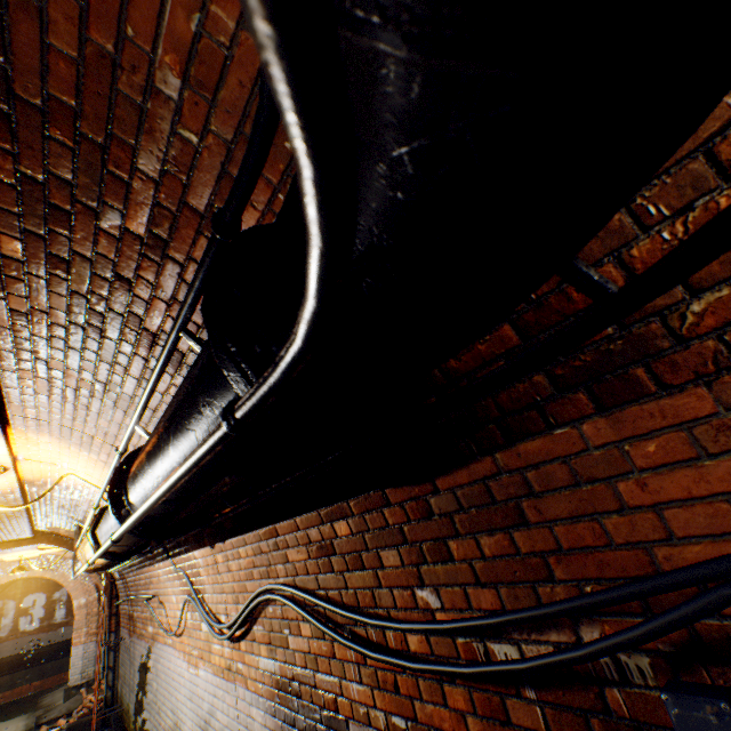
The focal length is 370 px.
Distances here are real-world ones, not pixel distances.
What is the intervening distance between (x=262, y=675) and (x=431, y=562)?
2352mm

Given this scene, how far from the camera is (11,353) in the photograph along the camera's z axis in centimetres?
243

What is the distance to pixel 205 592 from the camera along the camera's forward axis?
4.03m

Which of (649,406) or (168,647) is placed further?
(168,647)

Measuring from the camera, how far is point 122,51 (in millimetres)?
1069

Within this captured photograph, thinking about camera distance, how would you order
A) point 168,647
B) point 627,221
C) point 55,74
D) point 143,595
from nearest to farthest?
1. point 627,221
2. point 55,74
3. point 168,647
4. point 143,595

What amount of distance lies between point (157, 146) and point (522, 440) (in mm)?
1609

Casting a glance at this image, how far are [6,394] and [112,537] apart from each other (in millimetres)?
1839

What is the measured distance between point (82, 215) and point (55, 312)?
2.78 feet

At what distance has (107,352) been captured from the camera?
2.33 meters

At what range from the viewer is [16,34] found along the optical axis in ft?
3.48

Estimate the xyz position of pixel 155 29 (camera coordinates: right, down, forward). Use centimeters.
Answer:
(-58, -93, 102)

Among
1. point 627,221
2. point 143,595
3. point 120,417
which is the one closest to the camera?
point 627,221

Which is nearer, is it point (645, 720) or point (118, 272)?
point (645, 720)

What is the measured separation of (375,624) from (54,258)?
2.35 metres

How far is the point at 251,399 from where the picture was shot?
62 centimetres

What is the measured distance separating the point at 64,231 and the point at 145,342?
0.71 m

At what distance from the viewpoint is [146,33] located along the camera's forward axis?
1.03m

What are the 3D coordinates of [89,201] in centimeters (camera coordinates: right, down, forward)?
(-112, -66, 148)

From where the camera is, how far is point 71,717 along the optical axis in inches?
433

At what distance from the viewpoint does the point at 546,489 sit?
1.21 meters

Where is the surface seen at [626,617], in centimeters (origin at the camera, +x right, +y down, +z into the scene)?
(76, 74, 107)

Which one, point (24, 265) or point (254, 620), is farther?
point (254, 620)
